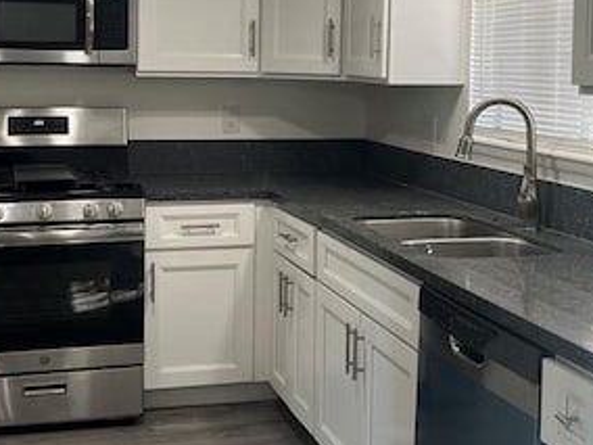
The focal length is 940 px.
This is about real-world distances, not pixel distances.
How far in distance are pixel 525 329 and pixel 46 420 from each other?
2.29 meters

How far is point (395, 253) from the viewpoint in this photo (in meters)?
2.53

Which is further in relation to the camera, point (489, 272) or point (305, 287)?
point (305, 287)

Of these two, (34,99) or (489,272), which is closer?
(489,272)

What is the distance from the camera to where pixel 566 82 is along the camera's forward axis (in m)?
2.92

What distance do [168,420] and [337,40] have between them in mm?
1662

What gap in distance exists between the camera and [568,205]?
2.87 m

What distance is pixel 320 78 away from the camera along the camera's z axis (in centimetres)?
388

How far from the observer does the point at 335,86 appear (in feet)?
14.6

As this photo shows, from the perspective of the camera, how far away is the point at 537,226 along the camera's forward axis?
2.97m

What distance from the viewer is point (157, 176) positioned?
4.21 metres

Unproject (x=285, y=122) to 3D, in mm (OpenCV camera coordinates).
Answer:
(-54, -474, 4408)

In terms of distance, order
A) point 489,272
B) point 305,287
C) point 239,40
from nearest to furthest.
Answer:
point 489,272, point 305,287, point 239,40

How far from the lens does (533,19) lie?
305 cm

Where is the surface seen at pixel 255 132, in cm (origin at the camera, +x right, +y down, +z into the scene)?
(-19, -42, 438)

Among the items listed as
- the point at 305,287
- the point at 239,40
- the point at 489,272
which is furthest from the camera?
the point at 239,40

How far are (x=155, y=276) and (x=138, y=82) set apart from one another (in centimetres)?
94

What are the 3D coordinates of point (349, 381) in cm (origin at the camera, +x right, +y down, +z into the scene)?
(16, 48, 297)

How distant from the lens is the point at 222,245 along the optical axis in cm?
380

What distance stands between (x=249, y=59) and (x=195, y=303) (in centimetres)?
106

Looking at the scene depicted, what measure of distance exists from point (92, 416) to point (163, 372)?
1.04ft

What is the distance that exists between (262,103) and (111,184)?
0.93m
